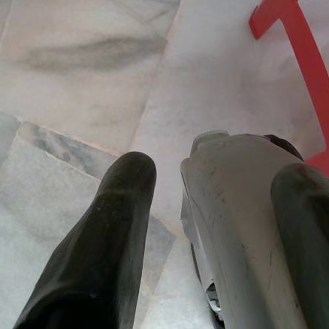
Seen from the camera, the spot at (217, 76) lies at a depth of 54.2 centimeters.
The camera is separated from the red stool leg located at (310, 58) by 38.9 centimeters.
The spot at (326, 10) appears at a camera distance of 53.1 centimeters.
